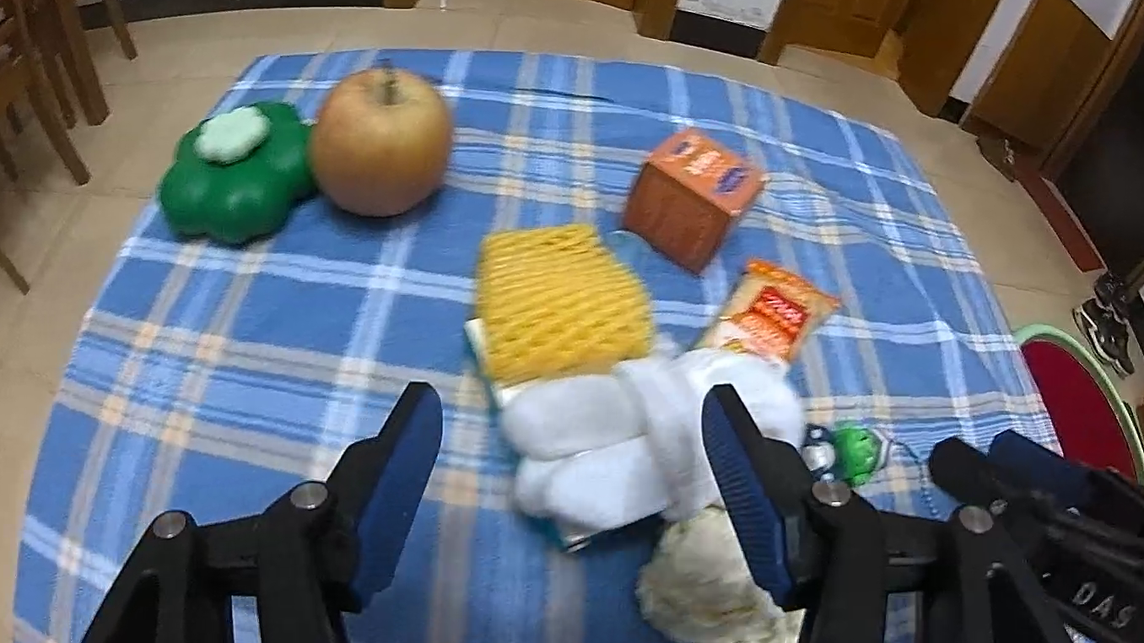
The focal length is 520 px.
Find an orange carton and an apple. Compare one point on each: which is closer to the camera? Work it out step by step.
Orange carton: pixel (694, 195), depth ≈ 22.1 cm
Apple: pixel (382, 144), depth ≈ 20.1 cm
Comparison: 20.1 < 22.1
Closer: apple
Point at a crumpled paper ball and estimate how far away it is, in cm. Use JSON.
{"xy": [711, 600], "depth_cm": 12.0}
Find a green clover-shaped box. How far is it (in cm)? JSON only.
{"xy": [234, 182], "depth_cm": 20.1}
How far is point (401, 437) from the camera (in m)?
0.091
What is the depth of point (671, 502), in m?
0.134
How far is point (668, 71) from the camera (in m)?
0.357
